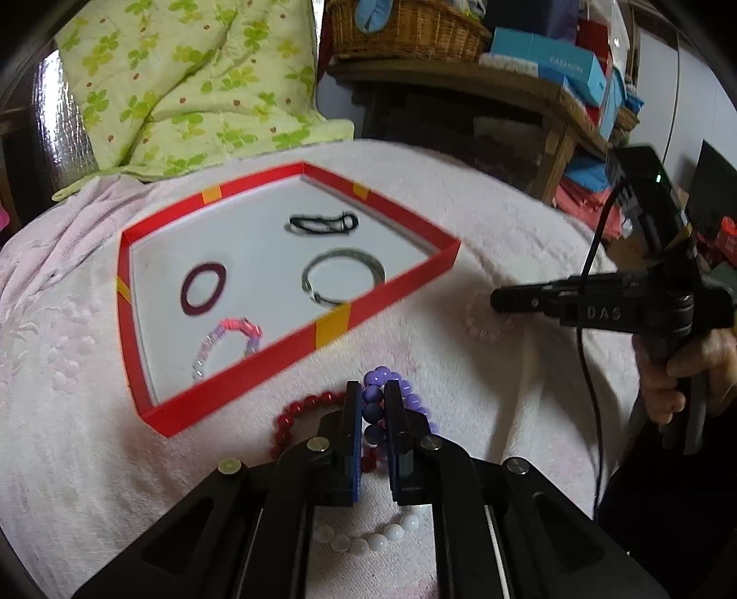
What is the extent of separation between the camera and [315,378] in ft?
0.54

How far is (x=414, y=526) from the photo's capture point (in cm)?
11.1

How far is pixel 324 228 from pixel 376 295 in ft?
0.41

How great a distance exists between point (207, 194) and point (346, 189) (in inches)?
6.91

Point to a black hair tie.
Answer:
[322,224]

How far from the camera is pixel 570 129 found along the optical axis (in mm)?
440

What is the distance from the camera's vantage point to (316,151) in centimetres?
52.4

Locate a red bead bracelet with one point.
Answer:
(303, 409)

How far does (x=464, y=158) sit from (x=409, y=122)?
287 millimetres

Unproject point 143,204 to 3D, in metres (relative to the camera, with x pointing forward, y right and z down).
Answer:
(0.361, -0.407, -0.202)

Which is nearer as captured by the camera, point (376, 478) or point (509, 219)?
point (376, 478)

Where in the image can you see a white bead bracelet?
(373, 542)

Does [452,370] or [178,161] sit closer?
[452,370]

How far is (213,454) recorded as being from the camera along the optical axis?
125 millimetres

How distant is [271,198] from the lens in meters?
0.32

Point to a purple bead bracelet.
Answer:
(373, 406)

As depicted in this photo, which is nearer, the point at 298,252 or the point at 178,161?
the point at 298,252

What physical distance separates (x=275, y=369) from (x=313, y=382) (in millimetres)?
24

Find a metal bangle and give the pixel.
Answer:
(343,276)

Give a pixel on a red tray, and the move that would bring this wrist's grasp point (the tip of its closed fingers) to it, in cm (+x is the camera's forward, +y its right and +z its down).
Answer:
(392, 295), offset (6.8, 1.7, -5.0)

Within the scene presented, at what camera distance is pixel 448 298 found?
0.22 meters

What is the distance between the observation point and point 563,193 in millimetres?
858

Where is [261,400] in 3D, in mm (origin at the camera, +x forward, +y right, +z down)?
(151, -62, 49)
